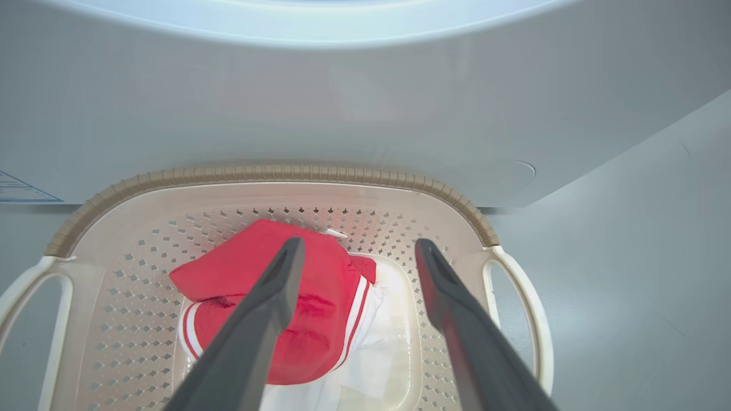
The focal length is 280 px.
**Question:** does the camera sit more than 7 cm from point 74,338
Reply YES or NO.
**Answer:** YES

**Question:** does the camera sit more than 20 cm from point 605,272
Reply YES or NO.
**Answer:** YES

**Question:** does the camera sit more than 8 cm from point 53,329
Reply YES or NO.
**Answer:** YES

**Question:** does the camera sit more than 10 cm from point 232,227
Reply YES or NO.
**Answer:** YES

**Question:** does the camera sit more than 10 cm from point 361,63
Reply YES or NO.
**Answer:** YES

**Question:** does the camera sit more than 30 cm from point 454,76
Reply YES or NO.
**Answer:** NO

